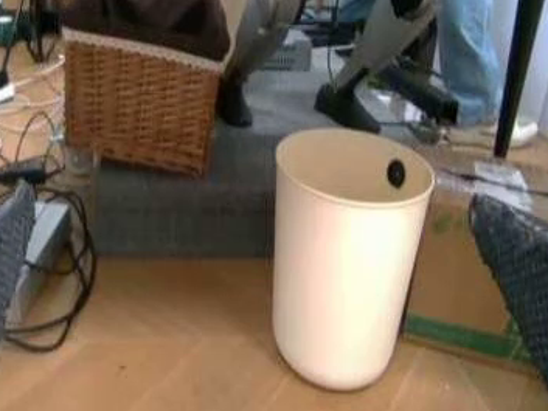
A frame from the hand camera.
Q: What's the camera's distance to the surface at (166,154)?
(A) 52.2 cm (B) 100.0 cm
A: (B)
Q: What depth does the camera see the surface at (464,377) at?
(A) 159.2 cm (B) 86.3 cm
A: (B)
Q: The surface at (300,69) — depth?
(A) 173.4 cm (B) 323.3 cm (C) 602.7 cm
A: (A)
